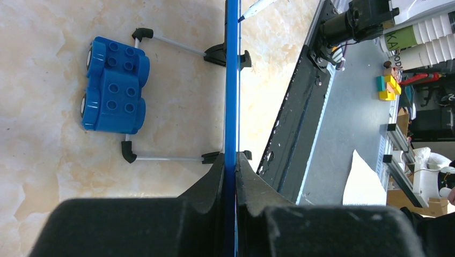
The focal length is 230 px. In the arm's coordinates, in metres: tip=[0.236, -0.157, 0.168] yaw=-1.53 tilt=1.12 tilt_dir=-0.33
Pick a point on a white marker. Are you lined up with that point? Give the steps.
White marker: pixel (251, 10)
Spot straight below the gripper: (150, 157)
Offset right in the picture ≈ 0.038 m
Offset up in the picture ≈ 0.132 m
Picture right, in the arm's axes = (cos(yaw), sin(yaw)) = (cos(-1.53), sin(-1.53)) = (0.041, -0.999)
Picture up, in the arm's axes = (-sin(yaw), cos(yaw)) = (0.999, 0.041)
Move = offset right · picture right + offset up · picture up = 0.038 · (0.041, -0.999) + 0.132 · (0.999, 0.041) = (0.133, -0.033) m
Target = tip + move = (0.236, -0.157) + (0.133, -0.033) = (0.369, -0.190) m
Distance to move = √(0.133² + (-0.033)²) = 0.137 m
Lined up (within 0.02 m)? 0.137 ≥ 0.02, so no
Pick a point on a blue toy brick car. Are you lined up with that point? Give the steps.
Blue toy brick car: pixel (112, 106)
Spot straight below the gripper: (150, 157)
Offset right in the picture ≈ -0.051 m
Offset up in the picture ≈ 0.048 m
Picture right, in the arm's axes = (cos(yaw), sin(yaw)) = (cos(-1.53), sin(-1.53)) = (0.041, -0.999)
Picture up, in the arm's axes = (-sin(yaw), cos(yaw)) = (0.999, 0.041)
Move = offset right · picture right + offset up · picture up = -0.051 · (0.041, -0.999) + 0.048 · (0.999, 0.041) = (0.046, 0.053) m
Target = tip + move = (0.236, -0.157) + (0.046, 0.053) = (0.282, -0.104) m
Distance to move = √(0.046² + 0.053²) = 0.070 m
Lined up (within 0.02 m)? 0.070 ≥ 0.02, so no
